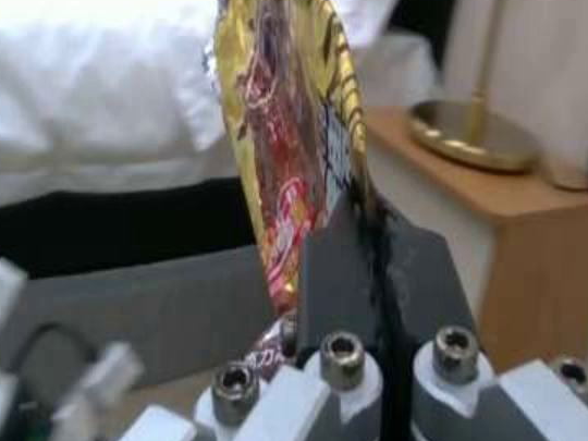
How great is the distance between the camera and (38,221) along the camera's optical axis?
0.885 m

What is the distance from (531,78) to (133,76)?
0.755 metres

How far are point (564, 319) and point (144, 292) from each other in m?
0.750

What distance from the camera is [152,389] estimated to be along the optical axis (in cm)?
103.7

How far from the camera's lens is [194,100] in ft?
2.792

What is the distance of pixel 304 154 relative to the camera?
0.548ft

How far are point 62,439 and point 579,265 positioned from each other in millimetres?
804

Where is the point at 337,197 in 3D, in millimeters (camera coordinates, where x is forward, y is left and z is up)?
(147, -12, 5)

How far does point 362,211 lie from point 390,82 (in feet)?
3.641

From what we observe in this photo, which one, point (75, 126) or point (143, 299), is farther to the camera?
point (143, 299)

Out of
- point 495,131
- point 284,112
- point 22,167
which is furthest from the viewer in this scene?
point 495,131

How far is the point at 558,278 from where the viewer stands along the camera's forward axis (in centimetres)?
85.6

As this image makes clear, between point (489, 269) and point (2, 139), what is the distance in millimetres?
708

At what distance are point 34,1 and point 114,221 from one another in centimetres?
30.1

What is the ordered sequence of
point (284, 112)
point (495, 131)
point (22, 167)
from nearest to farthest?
point (284, 112), point (22, 167), point (495, 131)

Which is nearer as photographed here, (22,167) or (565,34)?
(22,167)

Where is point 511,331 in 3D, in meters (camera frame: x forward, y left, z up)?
(0.837, -0.349, -0.134)

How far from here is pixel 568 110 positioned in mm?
974

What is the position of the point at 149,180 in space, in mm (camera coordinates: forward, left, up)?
(904, 241, 51)

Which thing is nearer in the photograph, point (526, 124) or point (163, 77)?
point (163, 77)

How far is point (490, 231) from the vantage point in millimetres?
737

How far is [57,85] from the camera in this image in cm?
78.7

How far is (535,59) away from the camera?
1.032m
